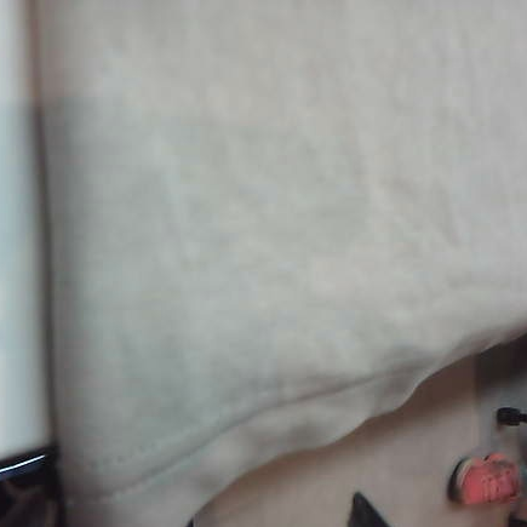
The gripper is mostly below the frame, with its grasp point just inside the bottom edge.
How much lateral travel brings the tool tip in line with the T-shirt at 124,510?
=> 0.010 m left
